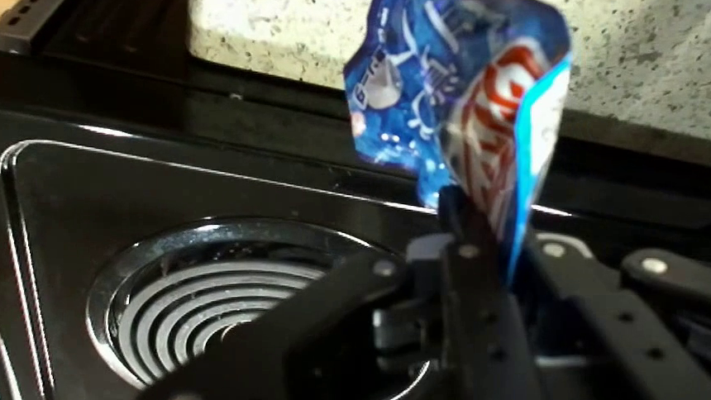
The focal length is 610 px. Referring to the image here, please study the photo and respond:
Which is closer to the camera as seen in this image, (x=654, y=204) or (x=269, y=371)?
(x=269, y=371)

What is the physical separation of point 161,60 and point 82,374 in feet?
0.782

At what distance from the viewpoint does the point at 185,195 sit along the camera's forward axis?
12.43 inches

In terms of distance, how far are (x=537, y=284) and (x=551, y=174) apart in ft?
0.734

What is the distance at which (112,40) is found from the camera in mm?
332

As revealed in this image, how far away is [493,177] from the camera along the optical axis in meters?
0.135

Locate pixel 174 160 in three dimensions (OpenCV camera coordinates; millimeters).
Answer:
(-88, -19, 299)

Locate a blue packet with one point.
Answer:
[409,62]

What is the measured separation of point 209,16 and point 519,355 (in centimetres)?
27.1

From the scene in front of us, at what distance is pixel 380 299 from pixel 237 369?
3.5cm

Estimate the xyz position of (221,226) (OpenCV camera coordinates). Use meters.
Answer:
(-0.072, 0.014, 0.330)

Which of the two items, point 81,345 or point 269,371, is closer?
point 269,371

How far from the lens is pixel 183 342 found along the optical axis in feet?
1.309

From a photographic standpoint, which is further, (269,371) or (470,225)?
(470,225)

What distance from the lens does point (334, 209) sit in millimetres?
317

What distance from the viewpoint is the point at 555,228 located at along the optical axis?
324mm

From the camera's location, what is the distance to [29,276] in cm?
36.4

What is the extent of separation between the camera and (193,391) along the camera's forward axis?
0.089m
